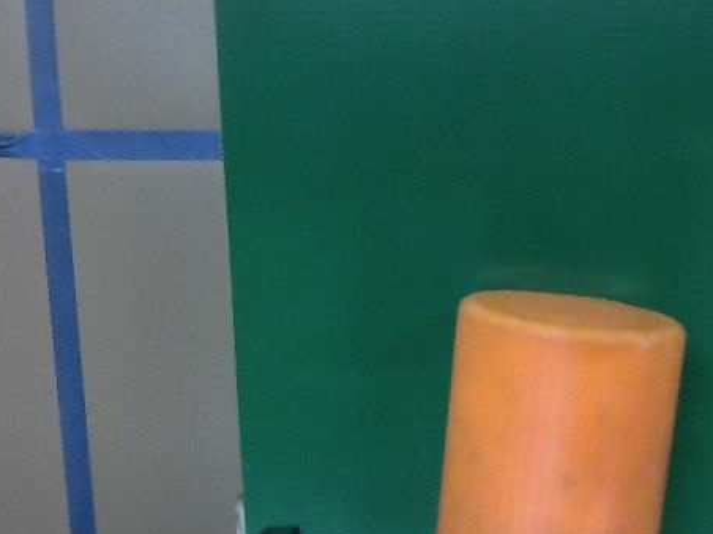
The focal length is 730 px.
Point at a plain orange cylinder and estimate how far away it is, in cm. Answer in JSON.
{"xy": [563, 389], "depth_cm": 13.5}
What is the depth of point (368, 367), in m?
0.173
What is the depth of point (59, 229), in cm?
25.2
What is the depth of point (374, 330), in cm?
17.1
